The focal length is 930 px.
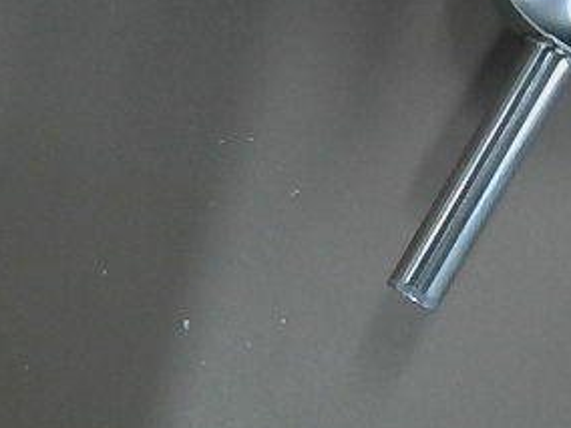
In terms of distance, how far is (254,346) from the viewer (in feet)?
1.18

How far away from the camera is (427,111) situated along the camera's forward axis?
346 millimetres

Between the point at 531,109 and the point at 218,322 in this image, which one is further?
the point at 218,322

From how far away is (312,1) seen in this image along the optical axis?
34.4 cm

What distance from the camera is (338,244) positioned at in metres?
0.35

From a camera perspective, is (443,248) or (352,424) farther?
(352,424)

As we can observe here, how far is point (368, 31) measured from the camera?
1.129 ft

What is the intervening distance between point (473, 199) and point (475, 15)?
3.31 inches

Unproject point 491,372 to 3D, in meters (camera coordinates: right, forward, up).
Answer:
(0.080, 0.354, -0.061)

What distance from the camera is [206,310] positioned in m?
0.36

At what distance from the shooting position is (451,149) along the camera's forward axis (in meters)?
0.35

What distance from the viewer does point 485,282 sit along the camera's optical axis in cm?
35.1

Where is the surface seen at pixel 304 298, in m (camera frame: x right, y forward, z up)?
(0.007, 0.356, -0.032)

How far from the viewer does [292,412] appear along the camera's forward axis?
361mm

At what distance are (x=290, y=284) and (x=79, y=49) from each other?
0.12 m

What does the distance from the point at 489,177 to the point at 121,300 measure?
5.94 inches

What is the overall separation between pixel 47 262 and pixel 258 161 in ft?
0.29

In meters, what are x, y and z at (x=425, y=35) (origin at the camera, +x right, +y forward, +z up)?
(0.052, 0.343, 0.066)

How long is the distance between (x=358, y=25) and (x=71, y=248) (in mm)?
137

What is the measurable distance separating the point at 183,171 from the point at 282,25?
0.217 ft

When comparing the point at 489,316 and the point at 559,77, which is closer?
the point at 559,77
